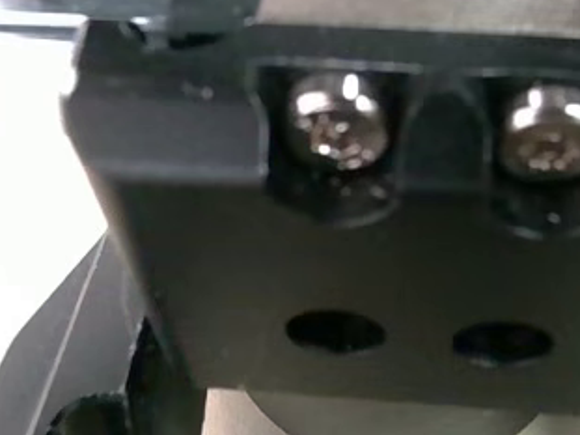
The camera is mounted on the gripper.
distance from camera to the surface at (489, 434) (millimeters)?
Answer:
84 mm
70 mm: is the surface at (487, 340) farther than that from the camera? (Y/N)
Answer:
N
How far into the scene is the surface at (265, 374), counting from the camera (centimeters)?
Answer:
5.3 cm
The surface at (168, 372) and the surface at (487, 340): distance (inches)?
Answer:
1.2 in
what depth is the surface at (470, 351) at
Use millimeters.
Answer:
50 mm
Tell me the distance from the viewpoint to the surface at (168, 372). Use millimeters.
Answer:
69 mm
